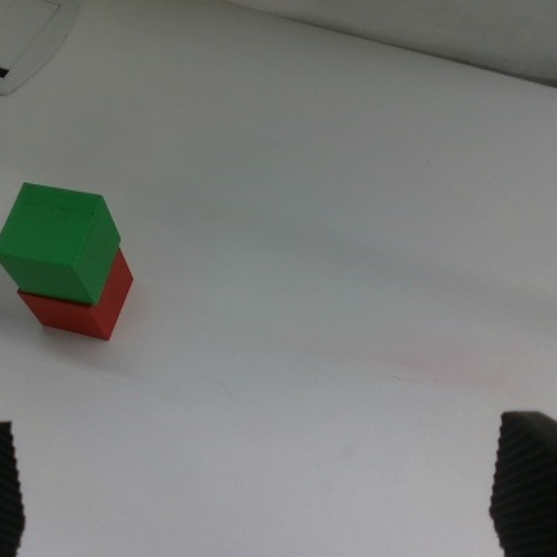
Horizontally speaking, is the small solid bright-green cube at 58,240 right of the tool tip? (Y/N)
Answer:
N.
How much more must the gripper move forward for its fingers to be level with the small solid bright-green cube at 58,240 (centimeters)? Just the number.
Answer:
28.5
